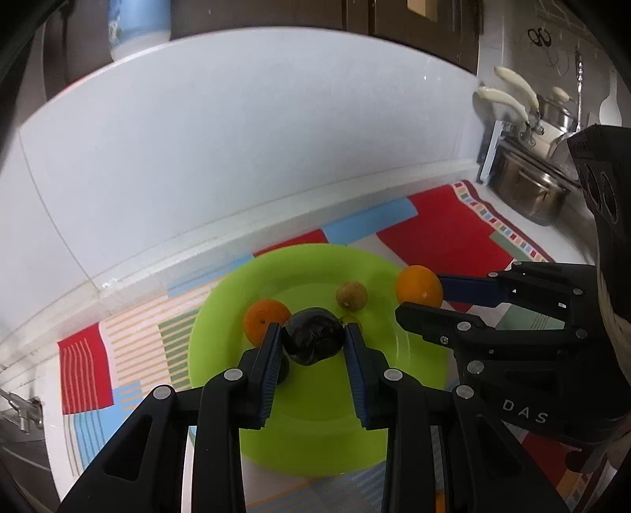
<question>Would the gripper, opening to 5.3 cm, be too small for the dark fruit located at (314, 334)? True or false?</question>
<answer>False.</answer>
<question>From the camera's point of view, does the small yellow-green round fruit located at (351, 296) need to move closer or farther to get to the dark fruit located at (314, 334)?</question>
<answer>closer</answer>
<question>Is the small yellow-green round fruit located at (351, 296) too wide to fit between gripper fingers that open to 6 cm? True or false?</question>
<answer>False.</answer>
